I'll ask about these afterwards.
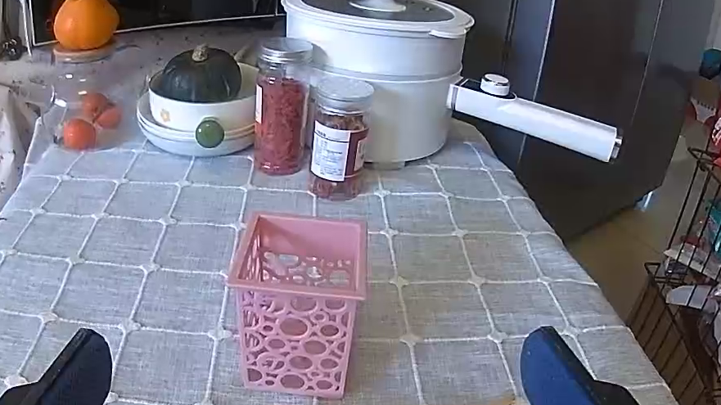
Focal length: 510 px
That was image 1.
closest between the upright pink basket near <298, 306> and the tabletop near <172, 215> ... The upright pink basket.
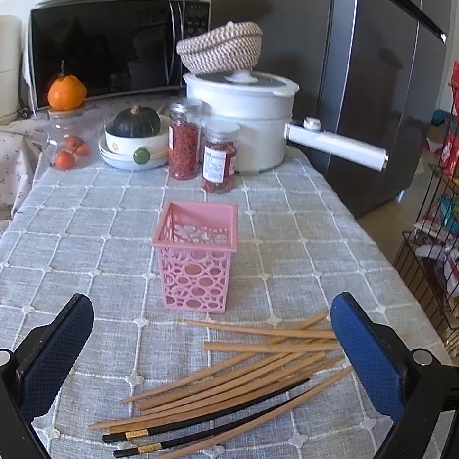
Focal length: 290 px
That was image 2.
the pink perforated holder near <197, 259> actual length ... 12 cm.
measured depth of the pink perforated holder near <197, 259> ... 27 cm.
